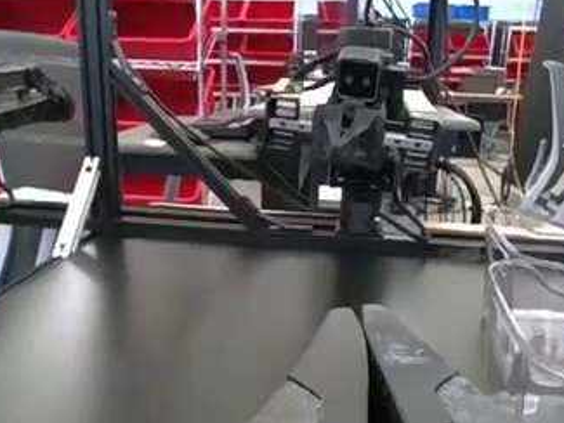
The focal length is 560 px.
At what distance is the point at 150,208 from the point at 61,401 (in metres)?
0.48

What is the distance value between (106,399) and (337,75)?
1.288 feet

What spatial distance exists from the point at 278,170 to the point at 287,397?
3.553 feet

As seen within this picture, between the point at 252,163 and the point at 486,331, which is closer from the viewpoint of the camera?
the point at 486,331

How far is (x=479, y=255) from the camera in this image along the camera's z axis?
759 mm

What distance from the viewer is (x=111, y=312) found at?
22.05 inches

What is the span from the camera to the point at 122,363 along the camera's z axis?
0.47 meters

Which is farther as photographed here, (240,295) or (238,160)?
(238,160)

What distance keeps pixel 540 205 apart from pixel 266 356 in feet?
8.71

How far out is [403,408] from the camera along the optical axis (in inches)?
2.67

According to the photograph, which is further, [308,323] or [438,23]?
[438,23]

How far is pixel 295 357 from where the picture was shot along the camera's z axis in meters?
0.48

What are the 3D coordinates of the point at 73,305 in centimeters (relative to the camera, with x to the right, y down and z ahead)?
(-21.1, 9.7, 57.2)

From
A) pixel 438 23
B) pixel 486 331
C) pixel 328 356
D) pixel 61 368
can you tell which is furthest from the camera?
pixel 438 23

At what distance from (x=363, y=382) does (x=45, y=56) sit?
169.2 cm

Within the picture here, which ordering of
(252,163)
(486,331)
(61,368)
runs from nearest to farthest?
(61,368), (486,331), (252,163)

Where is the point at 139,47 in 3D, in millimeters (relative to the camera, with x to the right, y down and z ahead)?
(-614, -706, 2492)

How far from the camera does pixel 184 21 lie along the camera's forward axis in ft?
8.23

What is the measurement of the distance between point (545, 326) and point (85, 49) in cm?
64.7

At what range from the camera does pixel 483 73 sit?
5153 millimetres

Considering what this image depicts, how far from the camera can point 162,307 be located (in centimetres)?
57.2

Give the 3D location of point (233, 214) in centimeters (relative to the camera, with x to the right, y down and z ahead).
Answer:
(-6.7, 0.5, 78.8)

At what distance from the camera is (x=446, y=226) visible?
0.84m
